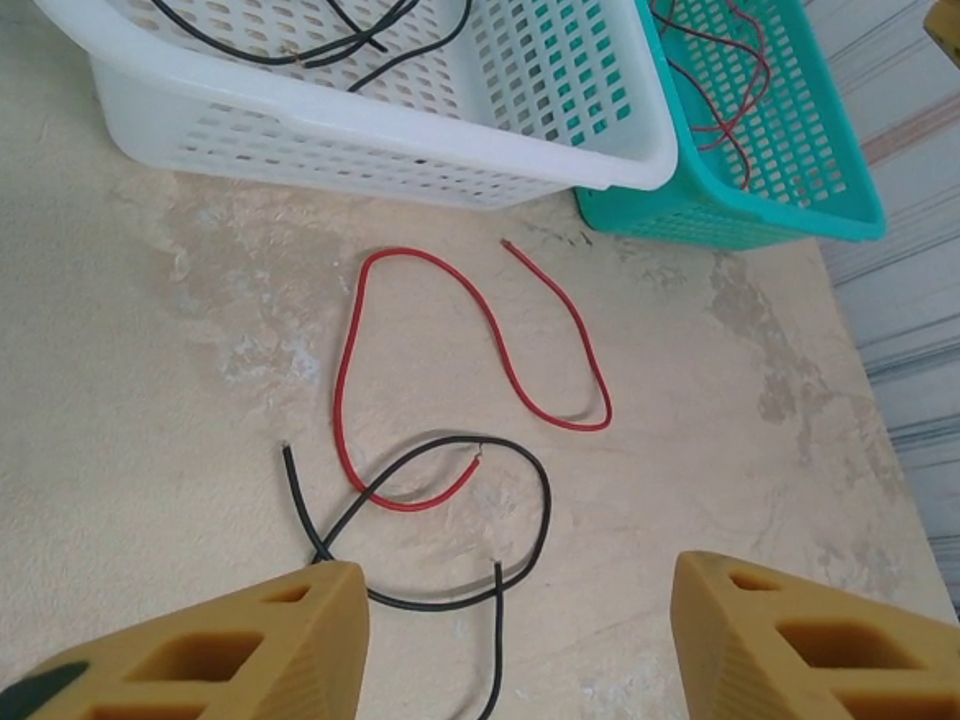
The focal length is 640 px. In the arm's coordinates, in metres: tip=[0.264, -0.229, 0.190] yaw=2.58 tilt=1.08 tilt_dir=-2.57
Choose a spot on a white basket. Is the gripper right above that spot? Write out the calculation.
White basket: pixel (542, 100)
Going straight down, the gripper lands at: (195, 628)
Error right in the picture: about 0.108 m
Error up in the picture: about 0.273 m
Picture right, in the arm's axes = (cos(yaw), sin(yaw)) = (cos(2.58), sin(2.58)) = (-0.846, 0.533)
Picture up, in the arm's axes = (-sin(yaw), cos(yaw)) = (-0.533, -0.846)
Move = error right * picture right + error up * picture up = 0.108 * (-0.846, 0.533) + 0.273 * (-0.533, -0.846) = (-0.237, -0.173) m
Target = tip + move = (0.264, -0.229) + (-0.237, -0.173) = (0.027, -0.402) m
Length of the move = sqrt((-0.237)^2 + (-0.173)^2) = 0.293 m
Lined up (within 0.02 m)? 0.293 >= 0.02, so no
